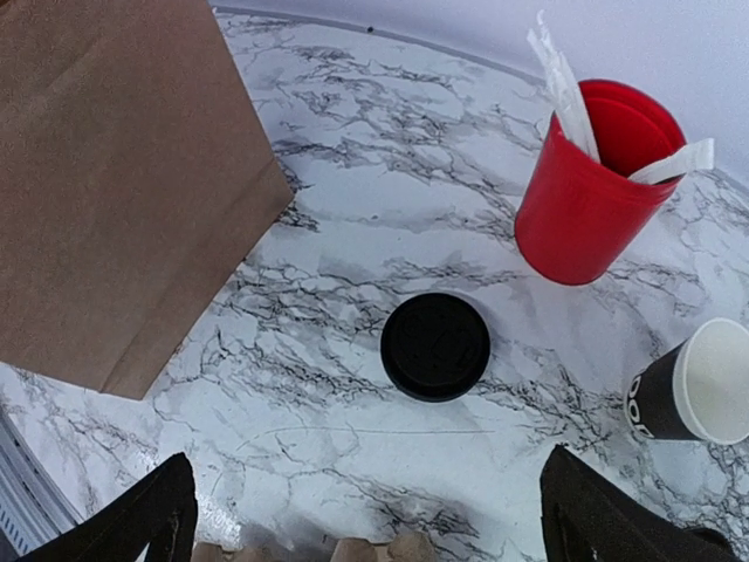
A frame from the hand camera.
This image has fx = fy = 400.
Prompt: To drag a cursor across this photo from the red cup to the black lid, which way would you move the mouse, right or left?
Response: left

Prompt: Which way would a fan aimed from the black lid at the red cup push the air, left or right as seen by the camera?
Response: right

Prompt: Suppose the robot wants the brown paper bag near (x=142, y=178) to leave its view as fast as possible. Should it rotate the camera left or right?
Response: right

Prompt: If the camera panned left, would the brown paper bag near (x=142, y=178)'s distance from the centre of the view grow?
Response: no

